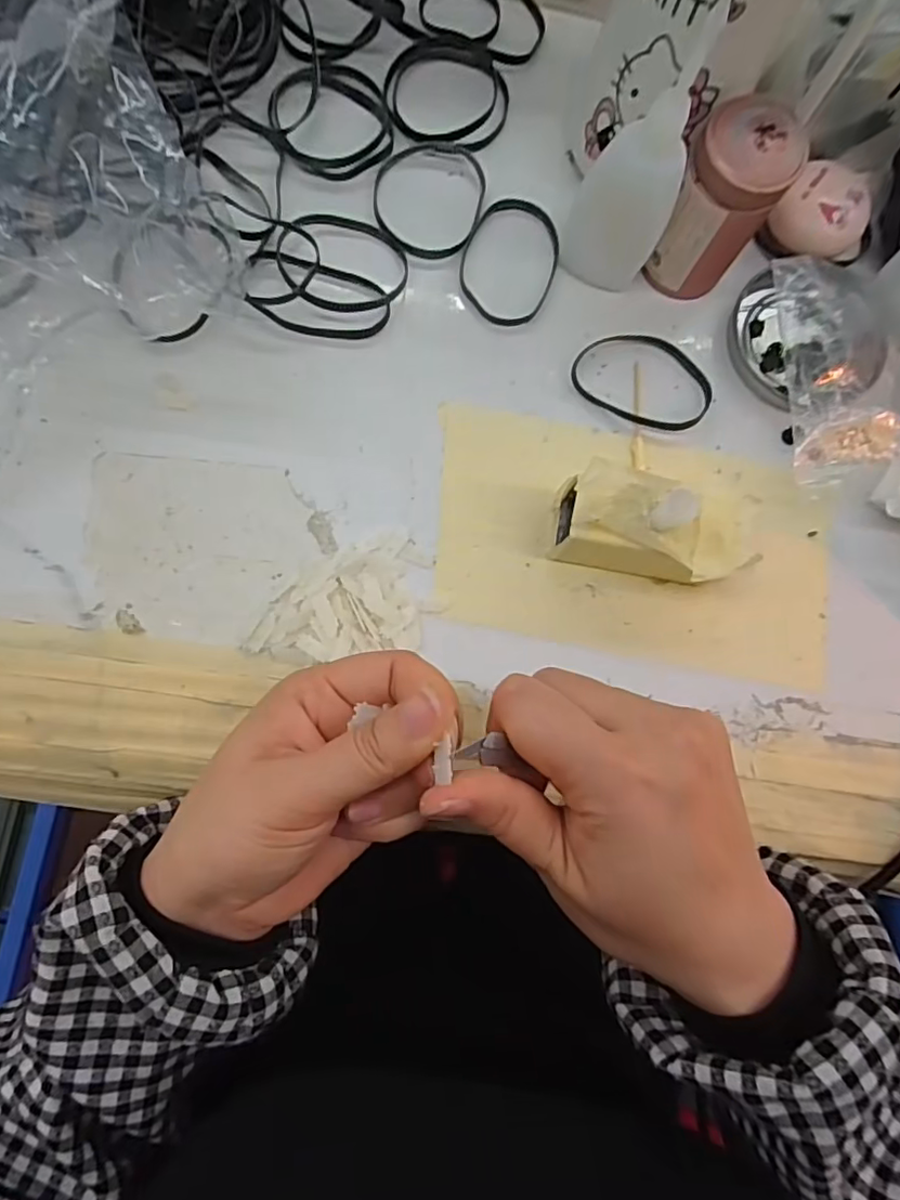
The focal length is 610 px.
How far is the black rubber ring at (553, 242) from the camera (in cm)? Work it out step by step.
Endpoints: (508, 197), (508, 328)
Real span ≈ 6.7 cm
Apparent span = 328 - 197 = 131 px
Depth = focal length * real span / apparent span = 610 * 6.7 / 131 = 31.2 cm
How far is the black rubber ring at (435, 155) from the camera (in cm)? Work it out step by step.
Endpoints: (427, 142), (428, 261)
Real span ≈ 6.0 cm
Apparent span = sqrt((428 - 427)^2 + (261 - 142)^2) = 119 px
Depth = focal length * real span / apparent span = 610 * 6.0 / 119 = 30.8 cm
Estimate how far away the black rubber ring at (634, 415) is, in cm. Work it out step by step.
Endpoints: (579, 352), (706, 415)
Real span ≈ 7.2 cm
Apparent span = sqrt((706 - 579)^2 + (415 - 352)^2) = 142 px
Depth = focal length * real span / apparent span = 610 * 7.2 / 142 = 30.9 cm
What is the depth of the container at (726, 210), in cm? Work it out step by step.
Endpoints: (783, 105), (651, 285)
Real span ≈ 10.5 cm
Apparent span = sqrt((783 - 651)^2 + (285 - 105)^2) = 223 px
Depth = focal length * real span / apparent span = 610 * 10.5 / 223 = 28.7 cm
